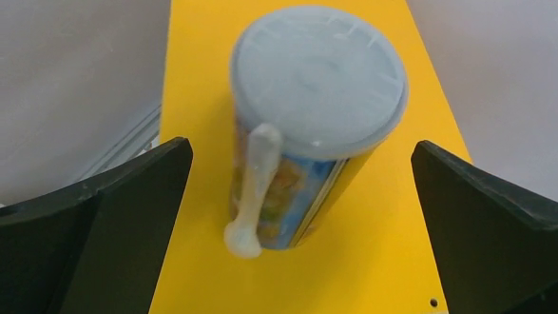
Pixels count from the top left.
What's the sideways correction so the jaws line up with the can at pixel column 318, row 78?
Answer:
Around 0.8 cm to the right.
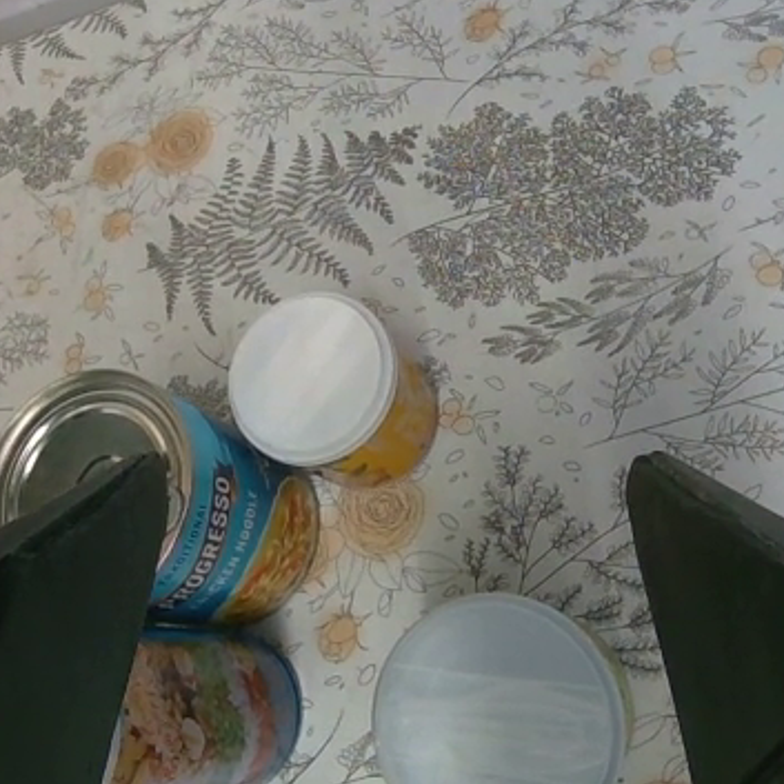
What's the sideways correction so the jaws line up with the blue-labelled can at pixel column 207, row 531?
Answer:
Around 6.6 cm to the left.
